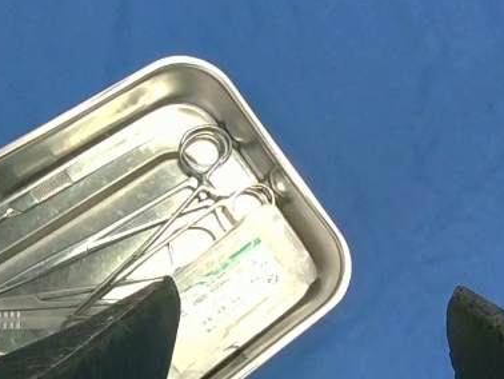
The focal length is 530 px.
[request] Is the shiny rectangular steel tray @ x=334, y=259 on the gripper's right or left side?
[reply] right
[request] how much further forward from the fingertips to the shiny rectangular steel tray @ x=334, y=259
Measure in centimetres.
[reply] approx. 9.4 cm
